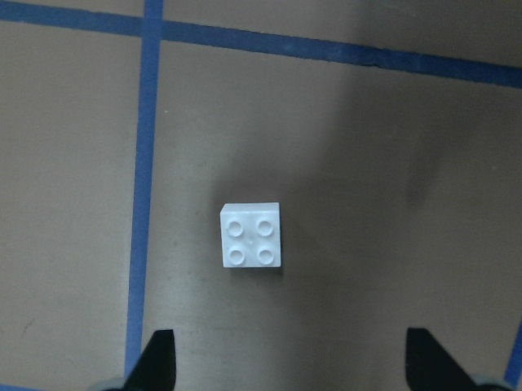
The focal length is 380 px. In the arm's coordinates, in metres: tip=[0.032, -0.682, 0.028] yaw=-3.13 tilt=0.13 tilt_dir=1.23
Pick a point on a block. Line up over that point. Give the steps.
Block: at (250, 228)
Going straight down, the gripper lands at: (290, 288)
Gap right in the picture ~ -0.021 m
Gap up in the picture ~ 0.035 m
Picture right, in the arm's axes = (cos(yaw), sin(yaw)) = (cos(-3.13), sin(-3.13)) = (-1.000, -0.012)
Picture up, in the arm's axes = (-sin(yaw), cos(yaw)) = (0.012, -1.000)
Move = gap right * picture right + gap up * picture up = -0.021 * (-1.000, -0.012) + 0.035 * (0.012, -1.000) = (0.021, -0.035) m
Target = tip + move = (0.032, -0.682) + (0.021, -0.035) = (0.053, -0.717) m
Length of the move = sqrt(0.021**2 + (-0.035)**2) = 0.041 m
Already lined up (within 0.02 m)? 0.041 >= 0.02, so no
